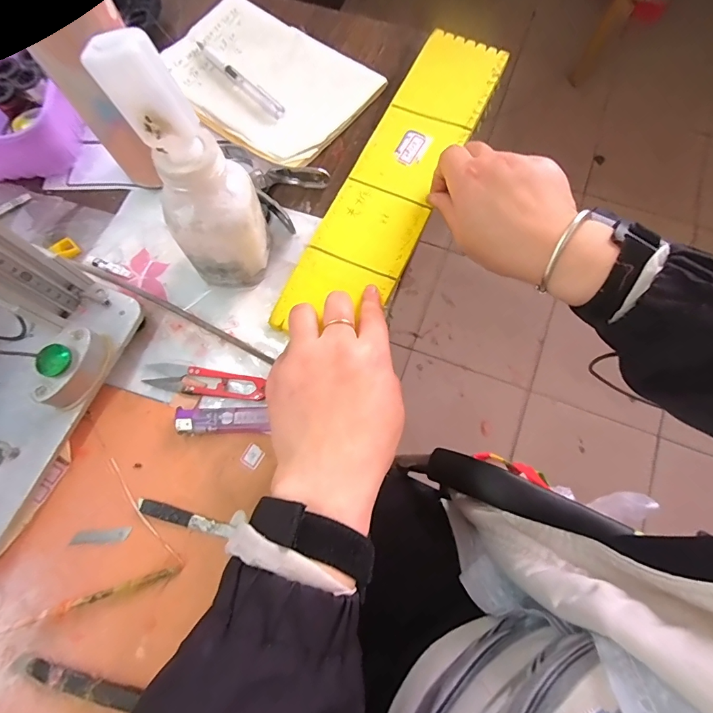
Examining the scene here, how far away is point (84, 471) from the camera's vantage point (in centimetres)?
30.8

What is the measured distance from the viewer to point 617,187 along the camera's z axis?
1155 mm

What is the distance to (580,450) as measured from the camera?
954 mm

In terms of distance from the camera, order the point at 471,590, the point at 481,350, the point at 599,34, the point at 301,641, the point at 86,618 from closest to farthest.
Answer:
the point at 301,641 → the point at 86,618 → the point at 471,590 → the point at 481,350 → the point at 599,34

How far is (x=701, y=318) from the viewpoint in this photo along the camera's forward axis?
0.24 metres

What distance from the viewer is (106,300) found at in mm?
325

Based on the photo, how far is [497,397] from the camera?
3.270 feet

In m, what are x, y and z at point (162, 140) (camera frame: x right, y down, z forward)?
(-0.108, -0.121, 0.229)

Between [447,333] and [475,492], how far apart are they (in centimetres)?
68.3

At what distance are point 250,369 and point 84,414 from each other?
127mm

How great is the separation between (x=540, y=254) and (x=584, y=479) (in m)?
0.86

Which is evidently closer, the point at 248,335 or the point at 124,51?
the point at 124,51

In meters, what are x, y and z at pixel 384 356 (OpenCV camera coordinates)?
(0.018, 0.000, 0.266)

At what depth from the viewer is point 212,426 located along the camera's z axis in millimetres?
305

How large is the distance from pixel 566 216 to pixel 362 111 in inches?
9.11

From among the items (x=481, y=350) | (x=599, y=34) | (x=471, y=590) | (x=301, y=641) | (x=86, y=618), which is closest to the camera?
(x=301, y=641)

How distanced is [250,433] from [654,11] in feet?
5.89

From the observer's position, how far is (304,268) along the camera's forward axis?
1.121 ft

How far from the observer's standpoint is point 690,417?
0.27 m

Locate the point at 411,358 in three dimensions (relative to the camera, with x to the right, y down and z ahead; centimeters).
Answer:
(13.9, 0.6, 103.0)

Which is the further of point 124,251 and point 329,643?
point 124,251

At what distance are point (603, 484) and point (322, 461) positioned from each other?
3.094 ft

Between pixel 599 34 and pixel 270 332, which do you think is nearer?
pixel 270 332
